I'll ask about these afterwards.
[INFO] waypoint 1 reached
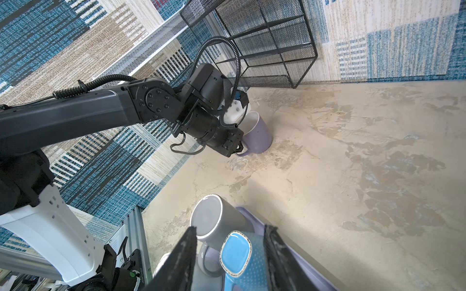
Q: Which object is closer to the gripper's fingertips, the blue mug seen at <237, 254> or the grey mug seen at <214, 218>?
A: the blue mug
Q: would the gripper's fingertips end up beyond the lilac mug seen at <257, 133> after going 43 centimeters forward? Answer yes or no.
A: yes
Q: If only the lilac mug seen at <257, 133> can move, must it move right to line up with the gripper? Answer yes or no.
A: no
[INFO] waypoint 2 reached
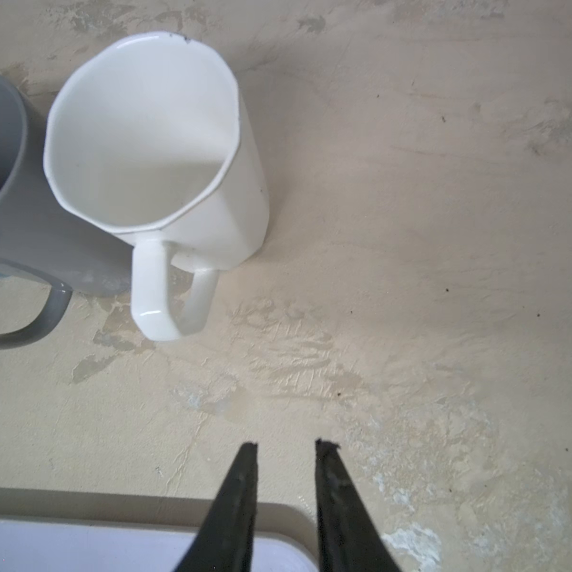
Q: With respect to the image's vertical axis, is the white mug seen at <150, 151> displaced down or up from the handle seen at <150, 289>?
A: up
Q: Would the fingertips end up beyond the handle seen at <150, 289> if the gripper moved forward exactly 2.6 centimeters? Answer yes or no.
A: no
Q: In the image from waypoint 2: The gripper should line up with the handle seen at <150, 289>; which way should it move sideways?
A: left
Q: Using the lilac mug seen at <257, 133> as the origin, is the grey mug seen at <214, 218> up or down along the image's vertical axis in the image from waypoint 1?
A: down
